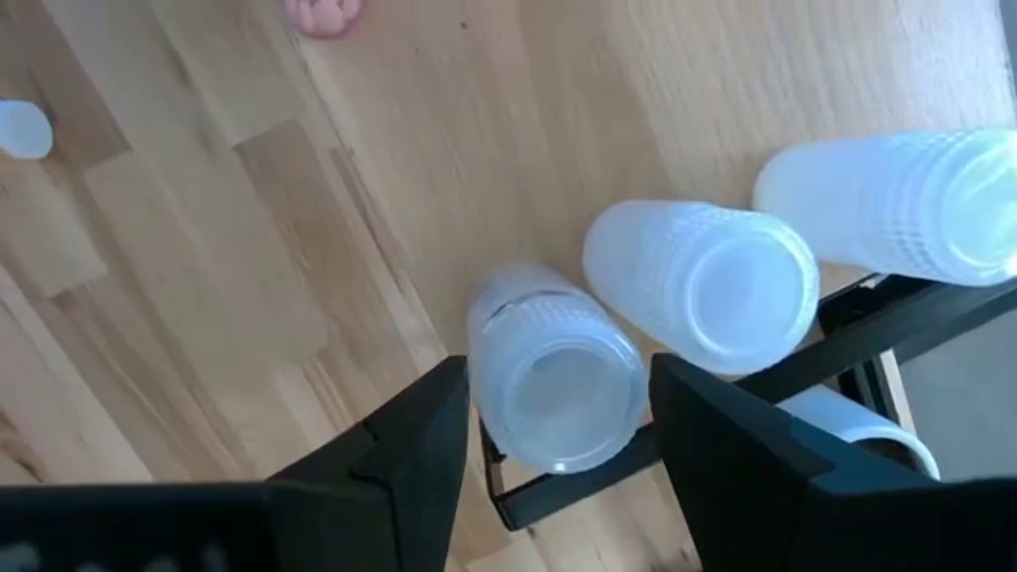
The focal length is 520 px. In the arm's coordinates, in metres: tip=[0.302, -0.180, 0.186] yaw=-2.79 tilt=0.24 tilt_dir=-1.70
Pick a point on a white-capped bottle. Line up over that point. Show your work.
White-capped bottle: pixel (555, 386)
Going straight down, the gripper lands at: (568, 373)
Offset right in the picture ≈ -0.004 m
Offset up in the picture ≈ -0.001 m
Picture right, in the arm's axes = (cos(yaw), sin(yaw)) = (cos(-2.79), sin(-2.79)) = (-0.939, -0.344)
Picture up, in the arm's axes = (-sin(yaw), cos(yaw)) = (0.344, -0.939)
Move = offset right · picture right + offset up · picture up = -0.004 · (-0.939, -0.344) + (-0.001) · (0.344, -0.939) = (0.003, 0.002) m
Target = tip + move = (0.302, -0.180) + (0.003, 0.002) = (0.305, -0.178) m
Distance to move = √(0.003² + 0.002²) = 0.004 m
Already lined up (within 0.02 m)? 0.004 < 0.02, so yes
